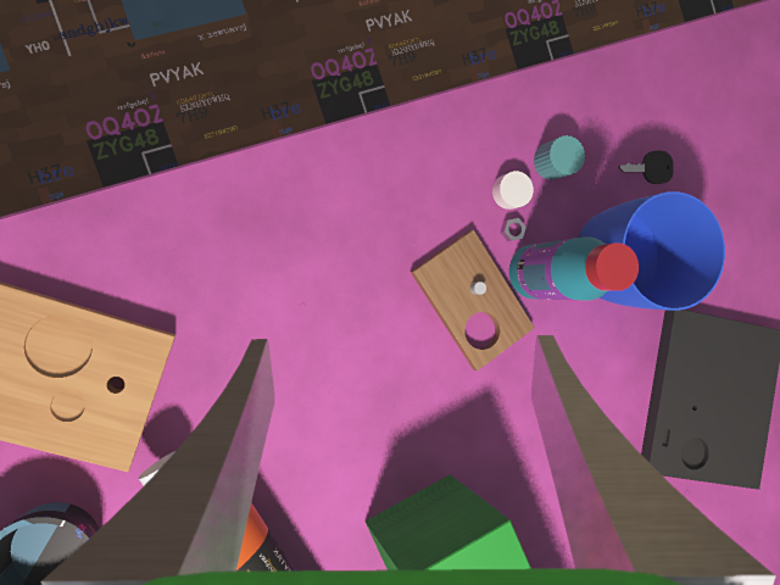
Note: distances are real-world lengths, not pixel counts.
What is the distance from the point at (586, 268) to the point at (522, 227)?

about 102 millimeters

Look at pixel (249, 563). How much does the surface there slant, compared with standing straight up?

about 61 deg

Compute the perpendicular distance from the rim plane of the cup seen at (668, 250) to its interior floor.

about 71 millimeters

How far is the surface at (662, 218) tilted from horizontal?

about 85 deg

